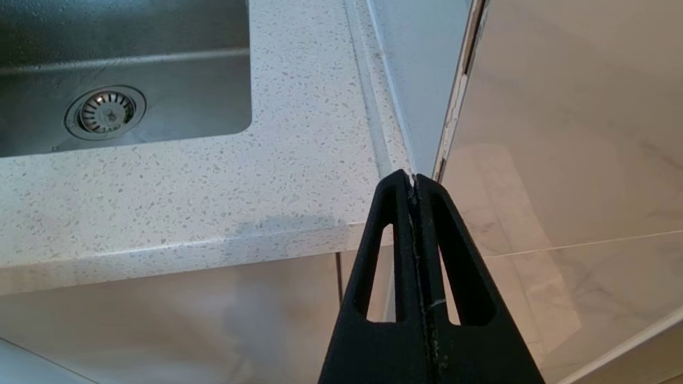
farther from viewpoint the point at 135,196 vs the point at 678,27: The point at 135,196
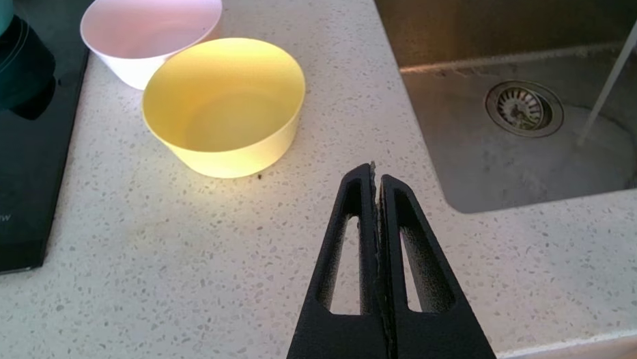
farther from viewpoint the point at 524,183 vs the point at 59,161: The point at 524,183
